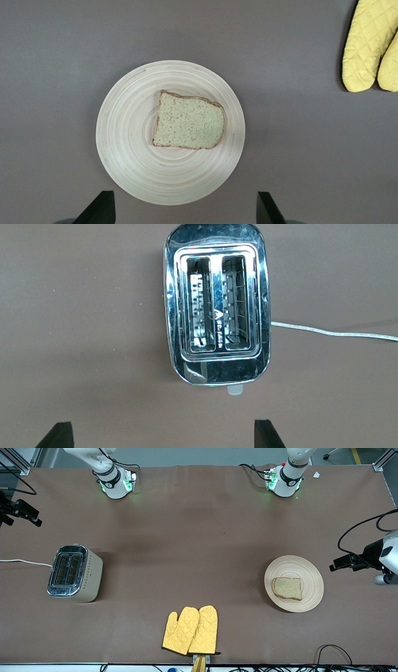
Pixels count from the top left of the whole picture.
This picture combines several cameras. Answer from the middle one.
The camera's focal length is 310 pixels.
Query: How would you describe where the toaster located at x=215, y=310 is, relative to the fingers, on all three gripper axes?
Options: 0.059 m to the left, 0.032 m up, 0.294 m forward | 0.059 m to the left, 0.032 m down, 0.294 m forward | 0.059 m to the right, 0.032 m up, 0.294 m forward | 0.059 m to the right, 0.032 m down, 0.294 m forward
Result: 0.059 m to the right, 0.032 m up, 0.294 m forward
